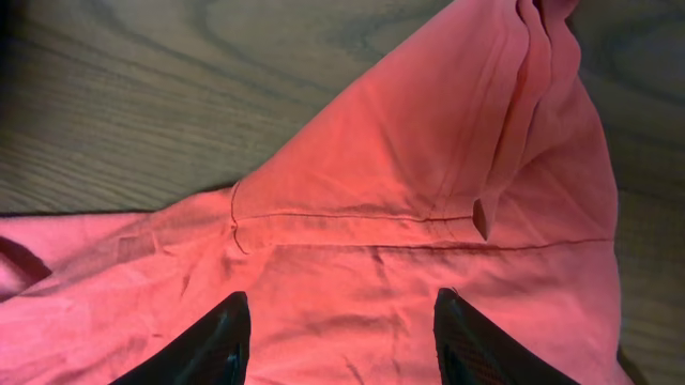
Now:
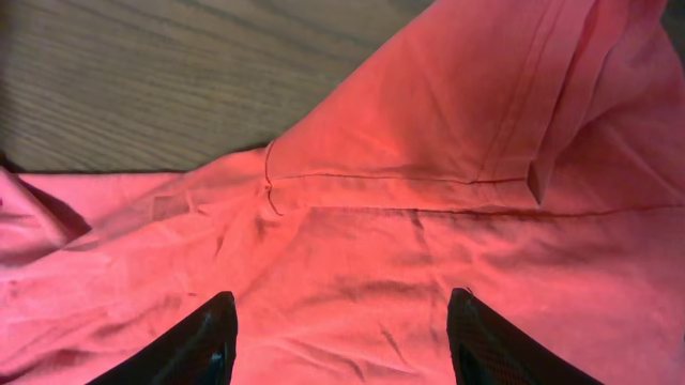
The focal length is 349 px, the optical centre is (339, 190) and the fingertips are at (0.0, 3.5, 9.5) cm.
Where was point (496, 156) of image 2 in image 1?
[445, 196]
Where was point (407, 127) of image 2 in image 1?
[365, 169]
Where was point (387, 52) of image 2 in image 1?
[346, 98]
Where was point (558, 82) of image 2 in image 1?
[497, 129]
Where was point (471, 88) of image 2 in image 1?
[422, 133]
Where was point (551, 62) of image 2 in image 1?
[491, 111]
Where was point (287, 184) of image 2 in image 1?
[252, 223]
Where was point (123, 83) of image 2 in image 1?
[90, 124]
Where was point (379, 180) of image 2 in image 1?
[340, 218]
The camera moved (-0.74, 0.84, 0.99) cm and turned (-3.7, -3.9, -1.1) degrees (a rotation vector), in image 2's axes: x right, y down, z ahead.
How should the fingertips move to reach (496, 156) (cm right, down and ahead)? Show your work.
Match in image 1: (445, 196)
Lens distortion: small
Corrected for the turn = (445, 196) rotated by (3.7, 3.9, 1.1) degrees = (472, 176)
Parallax in x = 472 - 496 = -24 px
Pixels from centre = 472 - 339 = 133 px
Depth = (focal length · move right - pixels from centre · move ahead) / parallax = (349 · (-0.74) - 133 · 0.99) / (-24) = (-258.26 - 131.67) / (-24) = -389.93 / (-24) = 16.2 cm
Right of the camera = (x - centre x) · depth / focal length = (496 - 339) · 16.2 / 349 = 7.3 cm
Down from the camera = (y - centre y) · depth / focal length = (156 - 190) · 16.2 / 349 = -1.6 cm
Offset = (right, down, depth) - fingertips = (7.3, -1.6, 16.2) - (0.0, 3.5, 9.5) = (7.3, -5.1, 6.7) cm
Between the fingers? no
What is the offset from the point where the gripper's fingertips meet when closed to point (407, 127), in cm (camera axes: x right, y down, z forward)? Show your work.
Match in image 1: (365, 169)
Lens distortion: small
Corrected for the turn = (365, 169) rotated by (3.7, 3.9, 1.1) degrees = (390, 147)
Parallax in y = 147 - 127 = 20 px
Pixels from centre = 147 - 190 = -43 px
Depth = (focal length · move down - pixels from centre · move ahead) / parallax = (349 · 0.84 - (-43) · 0.99) / 20 = (293.16 - (-42.57)) / 20 = 335.73 / 20 = 16.8 cm
Right of the camera = (x - centre x) · depth / focal length = (407 - 339) · 16.8 / 349 = 3.3 cm
Down from the camera = (y - centre y) · depth / focal length = (127 - 190) · 16.8 / 349 = -3.0 cm
Offset = (right, down, depth) - fingertips = (3.3, -3.0, 16.8) - (0.0, 3.5, 9.5) = (3.3, -6.5, 7.3) cm
Between the fingers? no
